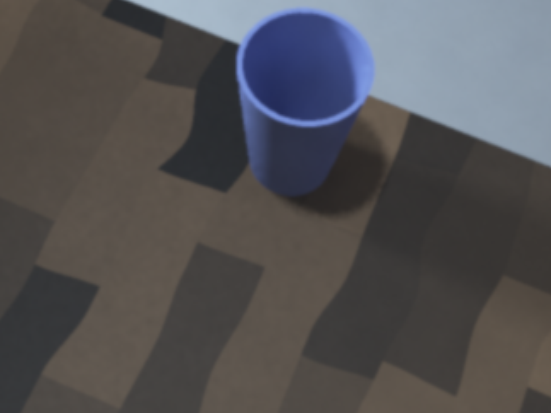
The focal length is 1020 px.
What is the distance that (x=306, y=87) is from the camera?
0.628 m

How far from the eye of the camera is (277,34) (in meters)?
0.580

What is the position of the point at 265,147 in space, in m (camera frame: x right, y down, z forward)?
(-0.006, -0.034, 0.585)

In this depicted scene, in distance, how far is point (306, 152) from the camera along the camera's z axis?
22.65 inches

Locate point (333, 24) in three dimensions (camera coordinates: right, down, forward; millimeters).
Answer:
(33, -102, 571)

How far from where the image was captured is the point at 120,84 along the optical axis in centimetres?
67.2

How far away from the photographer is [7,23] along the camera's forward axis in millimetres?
687

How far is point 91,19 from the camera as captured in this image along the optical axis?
0.692 metres

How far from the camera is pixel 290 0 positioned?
5.438 feet

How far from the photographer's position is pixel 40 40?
0.683m
